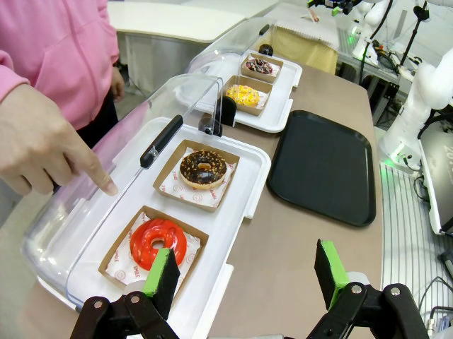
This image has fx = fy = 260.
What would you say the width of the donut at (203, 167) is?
In reality, the donut at (203, 167) is 9.2 centimeters wide.
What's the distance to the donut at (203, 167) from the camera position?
Relative to the camera, the donut at (203, 167) sits at a depth of 51.3 centimeters.
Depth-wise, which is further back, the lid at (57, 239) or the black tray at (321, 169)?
Of the lid at (57, 239) and the black tray at (321, 169), the one farther from the camera is the black tray.
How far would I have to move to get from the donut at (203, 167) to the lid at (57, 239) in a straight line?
distance from the donut at (203, 167) to the lid at (57, 239) is roughly 32.0 centimeters
